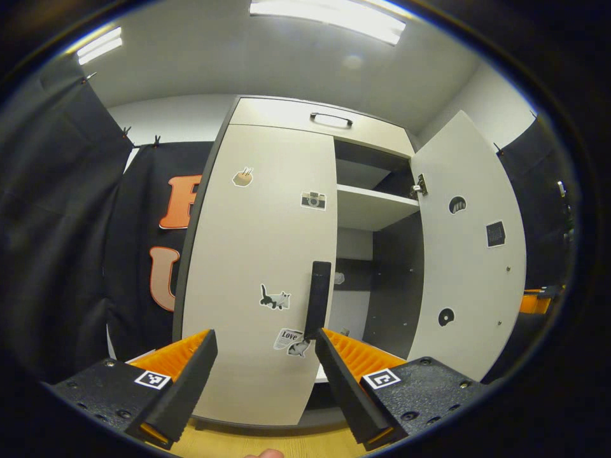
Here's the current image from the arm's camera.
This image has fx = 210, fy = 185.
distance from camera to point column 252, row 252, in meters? 0.334
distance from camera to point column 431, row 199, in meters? 0.421
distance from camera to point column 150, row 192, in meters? 0.781
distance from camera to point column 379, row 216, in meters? 0.560
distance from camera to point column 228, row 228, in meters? 0.337
